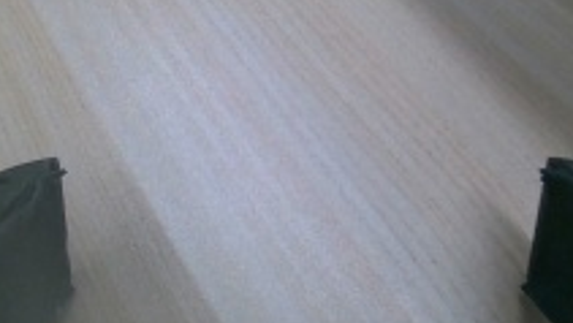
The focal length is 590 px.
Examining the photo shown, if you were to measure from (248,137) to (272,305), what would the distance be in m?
0.044

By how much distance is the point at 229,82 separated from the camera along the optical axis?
0.159 m

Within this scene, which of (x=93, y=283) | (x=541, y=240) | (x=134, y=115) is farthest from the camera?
(x=134, y=115)

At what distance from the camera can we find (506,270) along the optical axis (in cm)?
14.1

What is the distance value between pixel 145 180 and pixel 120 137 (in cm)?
1.4

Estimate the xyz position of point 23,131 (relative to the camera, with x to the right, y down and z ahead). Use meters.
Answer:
(-0.067, -0.008, 0.146)

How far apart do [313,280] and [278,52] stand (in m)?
0.066

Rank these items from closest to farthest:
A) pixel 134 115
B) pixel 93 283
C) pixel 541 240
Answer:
1. pixel 541 240
2. pixel 93 283
3. pixel 134 115

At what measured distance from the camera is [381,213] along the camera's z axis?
0.145 m

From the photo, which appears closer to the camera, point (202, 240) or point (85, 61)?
point (202, 240)

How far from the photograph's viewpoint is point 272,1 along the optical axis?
6.90 inches

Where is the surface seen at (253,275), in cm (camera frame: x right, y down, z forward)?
(-0.8, 2.6, 13.5)

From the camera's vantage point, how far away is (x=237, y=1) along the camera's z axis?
0.571ft

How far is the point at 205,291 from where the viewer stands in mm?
132

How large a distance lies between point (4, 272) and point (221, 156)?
7.8 centimetres

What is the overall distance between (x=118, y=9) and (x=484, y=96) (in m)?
0.106

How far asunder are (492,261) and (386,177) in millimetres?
31

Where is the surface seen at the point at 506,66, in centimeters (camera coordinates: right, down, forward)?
(6.2, -2.7, 17.1)

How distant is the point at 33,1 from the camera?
16.7 cm

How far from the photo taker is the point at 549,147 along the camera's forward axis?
6.27 inches

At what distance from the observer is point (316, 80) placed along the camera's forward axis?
0.163 m

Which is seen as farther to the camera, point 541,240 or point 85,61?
point 85,61

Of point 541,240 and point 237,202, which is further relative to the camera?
point 237,202
